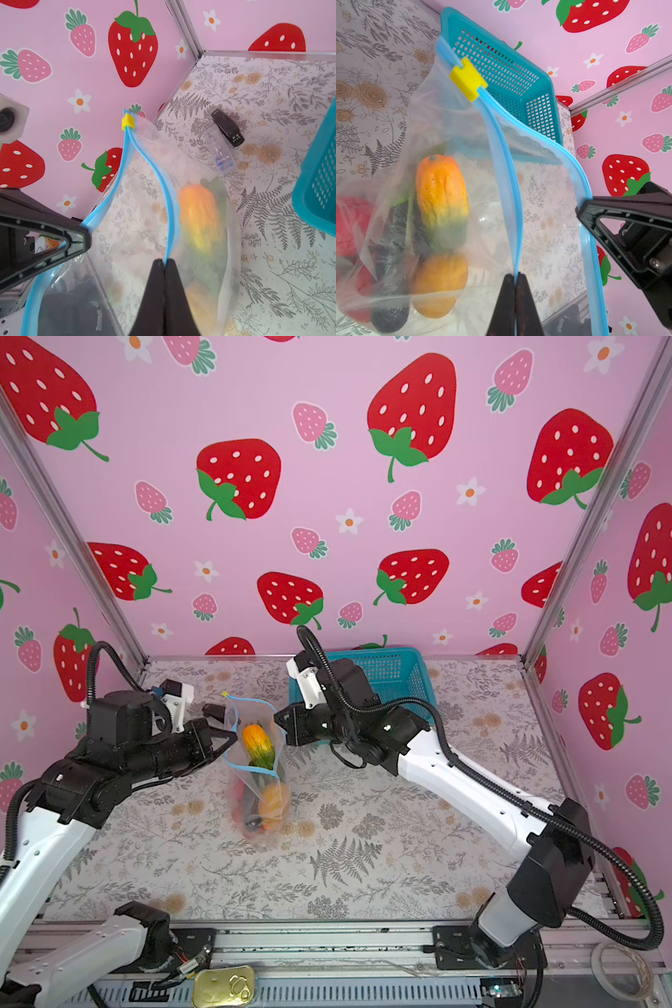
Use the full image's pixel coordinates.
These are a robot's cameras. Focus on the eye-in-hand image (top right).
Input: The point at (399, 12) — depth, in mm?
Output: roughly 413 mm
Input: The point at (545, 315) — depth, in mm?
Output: roughly 503 mm
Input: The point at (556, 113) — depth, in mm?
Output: roughly 555 mm
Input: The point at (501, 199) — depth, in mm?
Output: roughly 110 mm
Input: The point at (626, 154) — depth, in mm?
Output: roughly 725 mm
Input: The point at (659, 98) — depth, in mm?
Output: roughly 668 mm
